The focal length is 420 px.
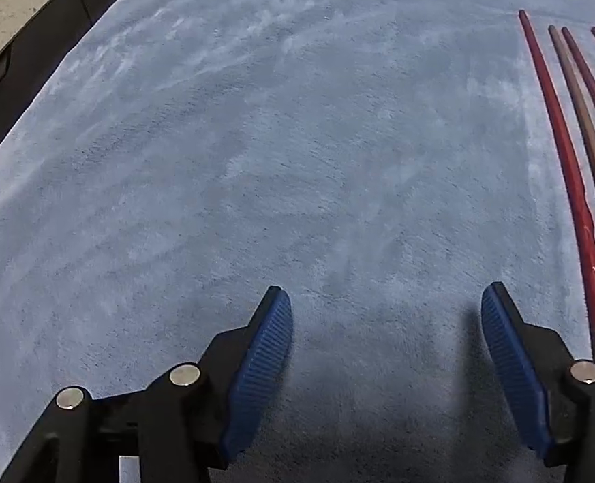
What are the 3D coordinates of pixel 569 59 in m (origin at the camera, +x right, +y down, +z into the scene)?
(0.152, -0.101, 0.184)

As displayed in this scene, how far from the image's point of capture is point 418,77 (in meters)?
0.19

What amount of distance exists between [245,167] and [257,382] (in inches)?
4.00

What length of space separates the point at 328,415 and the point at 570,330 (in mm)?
88

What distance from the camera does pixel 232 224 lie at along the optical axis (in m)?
0.16

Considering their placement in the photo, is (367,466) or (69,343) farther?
(69,343)

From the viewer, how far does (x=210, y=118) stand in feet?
0.62

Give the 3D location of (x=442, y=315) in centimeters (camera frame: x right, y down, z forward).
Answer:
(4.8, 2.6, 13.4)

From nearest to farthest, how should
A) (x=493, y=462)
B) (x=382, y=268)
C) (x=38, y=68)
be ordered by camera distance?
(x=493, y=462)
(x=382, y=268)
(x=38, y=68)

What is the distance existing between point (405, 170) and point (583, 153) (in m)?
0.09

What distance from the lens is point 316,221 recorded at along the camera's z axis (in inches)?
6.16

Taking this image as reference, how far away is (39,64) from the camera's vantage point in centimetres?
28.2

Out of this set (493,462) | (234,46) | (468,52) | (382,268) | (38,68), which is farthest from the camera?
(38,68)

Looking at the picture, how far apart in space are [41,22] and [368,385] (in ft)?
1.16

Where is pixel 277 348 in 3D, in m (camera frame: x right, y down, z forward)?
(-0.006, 0.030, 0.115)

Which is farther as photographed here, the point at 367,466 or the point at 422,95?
the point at 422,95

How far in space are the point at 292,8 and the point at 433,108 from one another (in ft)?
0.39

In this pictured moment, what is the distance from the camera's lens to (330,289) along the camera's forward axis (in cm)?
14.4

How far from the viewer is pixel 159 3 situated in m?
0.26

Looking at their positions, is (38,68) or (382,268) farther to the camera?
(38,68)

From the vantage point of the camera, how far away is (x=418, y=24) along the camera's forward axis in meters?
0.21

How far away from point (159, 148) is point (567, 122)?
19.4 cm

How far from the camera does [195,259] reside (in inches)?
6.15
